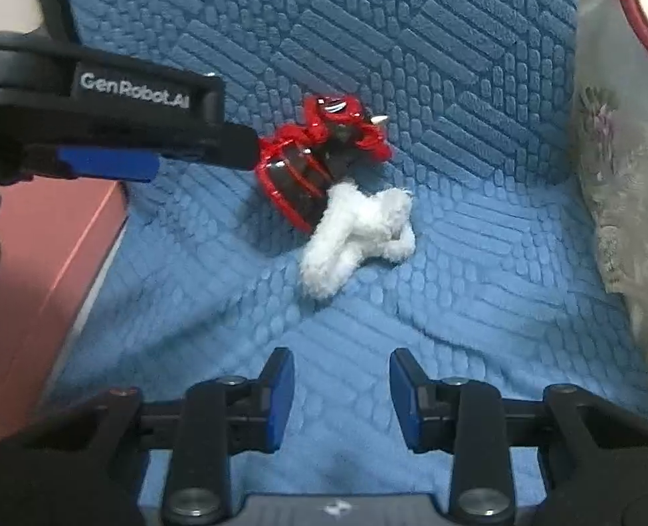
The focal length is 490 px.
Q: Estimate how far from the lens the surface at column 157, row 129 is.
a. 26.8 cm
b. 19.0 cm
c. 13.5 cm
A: c
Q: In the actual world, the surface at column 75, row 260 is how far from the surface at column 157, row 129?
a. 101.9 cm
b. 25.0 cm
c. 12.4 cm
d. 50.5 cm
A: b
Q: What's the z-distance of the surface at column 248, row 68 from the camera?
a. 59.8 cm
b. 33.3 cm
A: b
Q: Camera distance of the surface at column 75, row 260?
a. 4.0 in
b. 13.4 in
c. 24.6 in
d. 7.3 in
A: b
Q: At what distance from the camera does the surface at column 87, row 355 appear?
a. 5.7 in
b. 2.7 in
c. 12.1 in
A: c
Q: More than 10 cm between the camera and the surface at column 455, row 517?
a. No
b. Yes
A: a
